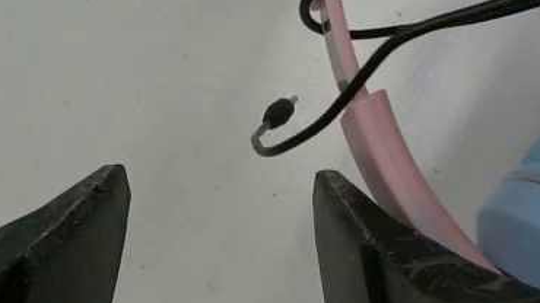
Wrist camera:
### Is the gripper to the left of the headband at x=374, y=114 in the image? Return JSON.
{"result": true}

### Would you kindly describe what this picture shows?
The picture shows two dark gripper fingers over a pale, speckled surface, with a black cable crossing a curved pink band and a light blue object partly visible at the right edge.

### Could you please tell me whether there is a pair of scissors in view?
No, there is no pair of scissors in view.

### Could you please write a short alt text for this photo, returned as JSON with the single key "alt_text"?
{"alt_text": "A pink curved band, a black cable and part of a light blue object on a pale surface, with dark gripper fingers in the foreground"}

